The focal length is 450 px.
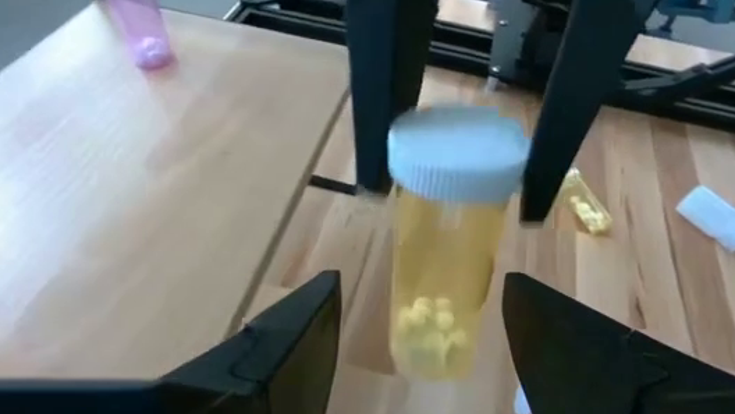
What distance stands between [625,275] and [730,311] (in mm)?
88

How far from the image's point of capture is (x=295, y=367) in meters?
0.068

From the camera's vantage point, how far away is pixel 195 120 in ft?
0.851

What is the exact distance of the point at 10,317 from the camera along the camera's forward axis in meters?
0.184

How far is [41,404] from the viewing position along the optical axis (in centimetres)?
3.5

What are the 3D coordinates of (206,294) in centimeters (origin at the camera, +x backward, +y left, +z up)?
(-19.5, 6.8, -3.7)

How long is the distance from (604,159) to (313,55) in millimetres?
335

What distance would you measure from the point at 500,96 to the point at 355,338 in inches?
13.26

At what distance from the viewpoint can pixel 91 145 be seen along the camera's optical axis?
243 mm

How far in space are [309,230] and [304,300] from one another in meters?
0.311

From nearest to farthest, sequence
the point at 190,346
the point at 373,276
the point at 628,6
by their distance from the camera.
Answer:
the point at 628,6, the point at 190,346, the point at 373,276

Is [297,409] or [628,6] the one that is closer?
[297,409]

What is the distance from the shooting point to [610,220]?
404 millimetres

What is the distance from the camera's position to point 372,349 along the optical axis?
0.332 meters

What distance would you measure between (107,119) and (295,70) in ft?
0.365

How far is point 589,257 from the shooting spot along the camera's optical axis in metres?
0.390

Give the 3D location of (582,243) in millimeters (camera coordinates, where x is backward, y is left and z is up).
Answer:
(-400, -196, -33)

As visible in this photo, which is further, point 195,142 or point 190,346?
point 195,142

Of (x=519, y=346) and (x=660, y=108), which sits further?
(x=660, y=108)

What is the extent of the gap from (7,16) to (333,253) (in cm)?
247.0

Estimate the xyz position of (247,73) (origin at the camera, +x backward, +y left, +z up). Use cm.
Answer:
(-28.8, 7.5, 8.4)

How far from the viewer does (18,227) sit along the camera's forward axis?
0.210m

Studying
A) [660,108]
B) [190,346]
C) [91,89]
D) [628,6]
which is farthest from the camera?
[660,108]
